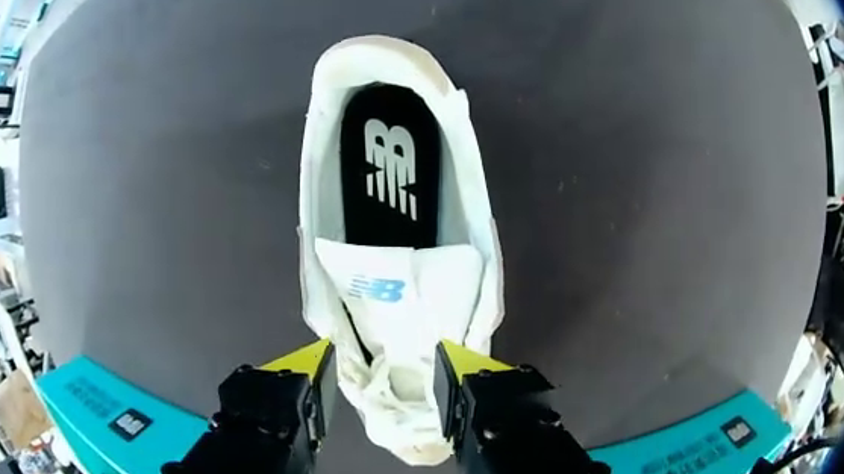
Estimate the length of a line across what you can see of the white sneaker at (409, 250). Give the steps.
Physical span ≈ 8.9 cm
Edges: (300, 250), (499, 250)
Apparent span = 499 - 300 = 199 px
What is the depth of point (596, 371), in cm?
21.9
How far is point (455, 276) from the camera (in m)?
0.132
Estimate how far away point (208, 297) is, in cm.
26.7
